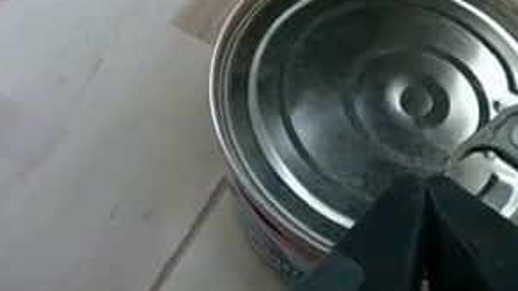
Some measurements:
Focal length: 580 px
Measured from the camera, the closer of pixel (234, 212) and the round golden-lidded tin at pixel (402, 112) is the round golden-lidded tin at pixel (402, 112).
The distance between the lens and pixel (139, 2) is 18 cm.
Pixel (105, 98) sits 16 cm from the camera.
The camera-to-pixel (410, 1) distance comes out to 13 cm.
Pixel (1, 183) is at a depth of 15 cm.
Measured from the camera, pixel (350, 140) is 11 cm away.
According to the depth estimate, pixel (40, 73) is 17 cm from the camera.
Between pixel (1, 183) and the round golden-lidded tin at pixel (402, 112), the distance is 10 cm.
